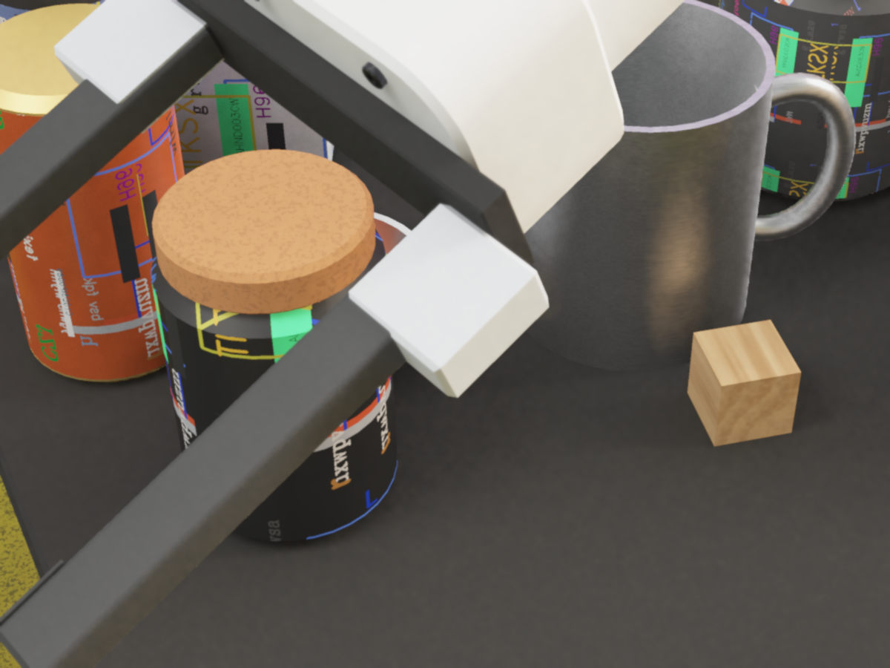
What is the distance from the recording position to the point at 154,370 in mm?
598

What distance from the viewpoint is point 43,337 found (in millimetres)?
589

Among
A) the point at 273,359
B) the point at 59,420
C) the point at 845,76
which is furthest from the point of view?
the point at 845,76

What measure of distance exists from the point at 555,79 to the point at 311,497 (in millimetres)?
267

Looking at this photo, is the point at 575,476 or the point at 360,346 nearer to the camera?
the point at 360,346

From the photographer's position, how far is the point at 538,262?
58.8 centimetres

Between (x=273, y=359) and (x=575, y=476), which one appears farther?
(x=575, y=476)

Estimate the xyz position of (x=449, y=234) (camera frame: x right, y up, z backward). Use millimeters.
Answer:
(1, 16, -273)

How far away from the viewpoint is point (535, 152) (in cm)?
28.5

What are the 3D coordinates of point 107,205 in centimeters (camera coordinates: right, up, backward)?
(-11.1, 4.3, -54.6)

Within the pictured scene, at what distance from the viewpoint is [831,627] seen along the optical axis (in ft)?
1.666

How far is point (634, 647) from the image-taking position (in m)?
0.504

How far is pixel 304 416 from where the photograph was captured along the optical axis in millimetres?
264

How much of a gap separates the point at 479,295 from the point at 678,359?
1.122ft

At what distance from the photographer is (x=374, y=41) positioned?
10.58 inches

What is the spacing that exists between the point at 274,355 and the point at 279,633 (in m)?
0.092

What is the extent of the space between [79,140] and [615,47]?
3.96 inches

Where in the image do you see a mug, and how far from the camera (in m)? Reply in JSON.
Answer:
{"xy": [677, 197], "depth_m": 0.549}
